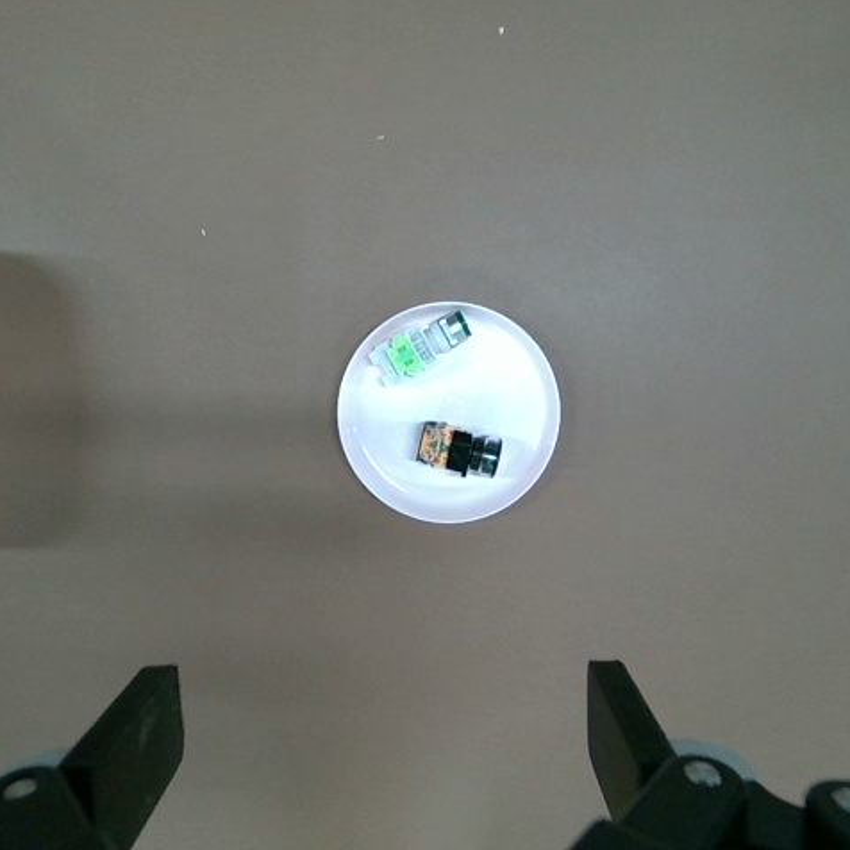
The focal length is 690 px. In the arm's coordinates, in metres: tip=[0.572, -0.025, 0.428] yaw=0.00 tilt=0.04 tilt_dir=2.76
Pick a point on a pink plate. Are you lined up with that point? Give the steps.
Pink plate: pixel (388, 468)
Where the gripper would land: (431, 448)
Gap right in the picture ≈ -0.037 m
Gap up in the picture ≈ -0.020 m
Picture right, in the arm's axes = (cos(yaw), sin(yaw)) = (cos(0.00), sin(0.00)) = (1.000, 0.000)
Picture up, in the arm's axes = (-sin(yaw), cos(yaw)) = (0.000, 1.000)
Move = gap right * picture right + gap up * picture up = -0.037 * (1.000, 0.000) + (-0.020) * (0.000, 1.000) = (-0.037, -0.020) m
Target = tip + move = (0.572, -0.025) + (-0.037, -0.020) = (0.535, -0.045) m
Distance to move = sqrt((-0.037)^2 + (-0.020)^2) = 0.042 m
Lined up (within 0.02 m)? 0.042 >= 0.02, so no
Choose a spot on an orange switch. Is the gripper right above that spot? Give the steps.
Orange switch: pixel (458, 450)
Where the gripper would land: (431, 448)
Gap right in the picture ≈ 0.022 m
Gap up in the picture ≈ -0.002 m
Picture right, in the arm's axes = (cos(yaw), sin(yaw)) = (cos(0.00), sin(0.00)) = (1.000, 0.000)
Picture up, in the arm's axes = (-sin(yaw), cos(yaw)) = (0.000, 1.000)
Move = gap right * picture right + gap up * picture up = 0.022 * (1.000, 0.000) + (-0.002) * (0.000, 1.000) = (0.022, -0.002) m
Target = tip + move = (0.572, -0.025) + (0.022, -0.002) = (0.594, -0.027) m
Distance to move = sqrt(0.022^2 + (-0.002)^2) = 0.022 m
Lined up (within 0.02 m)? 0.022 >= 0.02, so no
